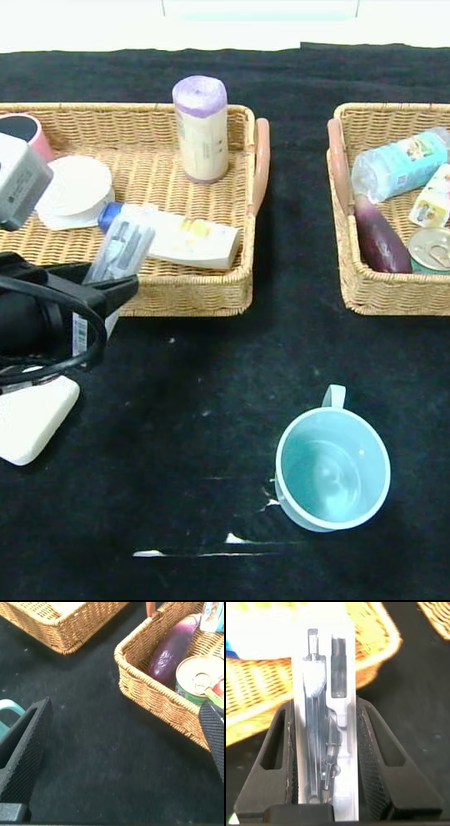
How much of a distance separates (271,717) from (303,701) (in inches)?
4.46

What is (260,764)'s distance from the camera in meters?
0.076

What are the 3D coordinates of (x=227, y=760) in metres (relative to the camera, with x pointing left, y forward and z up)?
(0.124, 0.210, -0.053)

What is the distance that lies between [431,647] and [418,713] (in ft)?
0.323

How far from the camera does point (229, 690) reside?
8.78 inches

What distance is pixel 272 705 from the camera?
0.563ft

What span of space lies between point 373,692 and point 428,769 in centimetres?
10.8

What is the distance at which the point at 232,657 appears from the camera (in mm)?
219

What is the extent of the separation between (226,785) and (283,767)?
172 millimetres

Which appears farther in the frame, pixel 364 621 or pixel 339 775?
pixel 364 621

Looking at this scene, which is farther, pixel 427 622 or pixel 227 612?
pixel 427 622

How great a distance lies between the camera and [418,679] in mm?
276

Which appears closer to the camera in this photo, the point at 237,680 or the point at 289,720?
the point at 289,720

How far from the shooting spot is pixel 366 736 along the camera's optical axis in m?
0.096

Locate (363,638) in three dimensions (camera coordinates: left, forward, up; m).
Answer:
(-0.029, 0.250, 0.091)

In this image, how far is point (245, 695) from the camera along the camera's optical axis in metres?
0.225

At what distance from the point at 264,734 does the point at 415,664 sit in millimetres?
213

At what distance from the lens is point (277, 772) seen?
0.072 metres

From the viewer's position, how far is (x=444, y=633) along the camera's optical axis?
11.62 inches

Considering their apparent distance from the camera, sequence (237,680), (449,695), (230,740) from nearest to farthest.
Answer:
(230,740)
(237,680)
(449,695)

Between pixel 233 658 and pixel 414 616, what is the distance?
256 mm

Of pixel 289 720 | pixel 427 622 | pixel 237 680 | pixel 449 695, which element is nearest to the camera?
pixel 289 720

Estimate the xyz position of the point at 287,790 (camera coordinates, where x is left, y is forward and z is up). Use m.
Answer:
(0.018, 0.067, -0.027)
